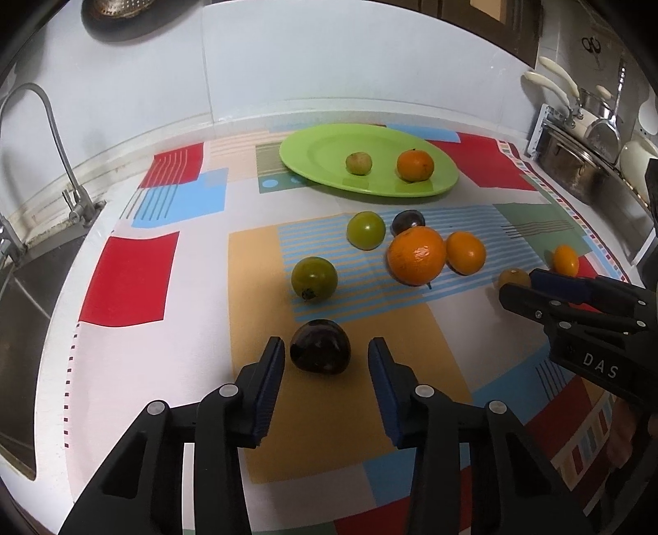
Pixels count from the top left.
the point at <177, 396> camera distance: 113 millimeters
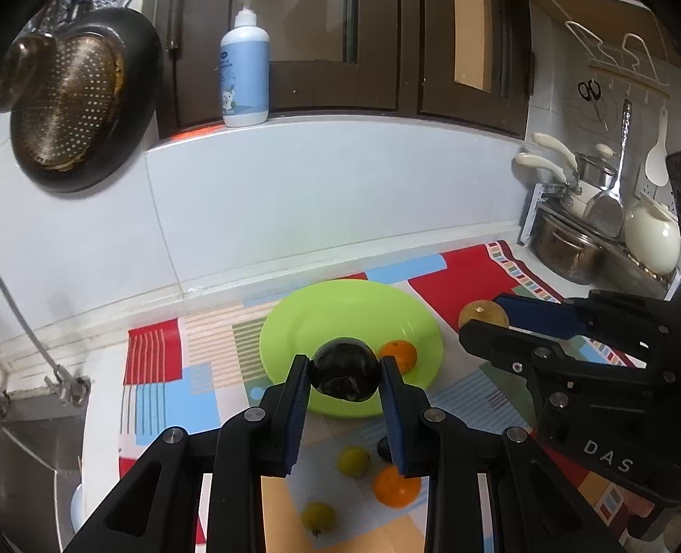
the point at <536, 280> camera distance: 455 millimeters
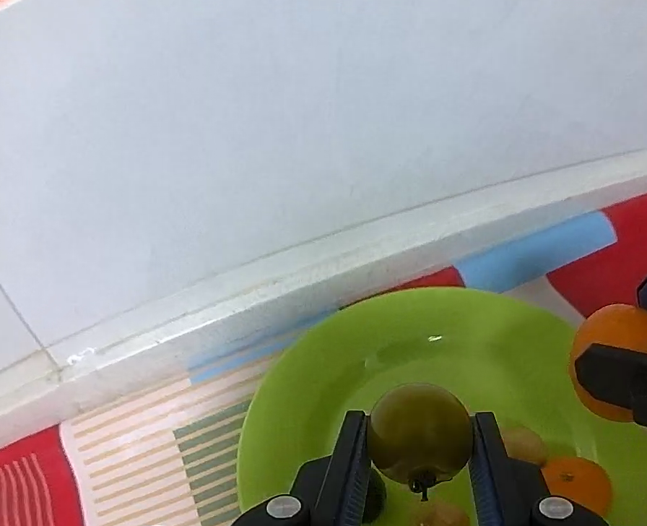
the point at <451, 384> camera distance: 239 millimeters
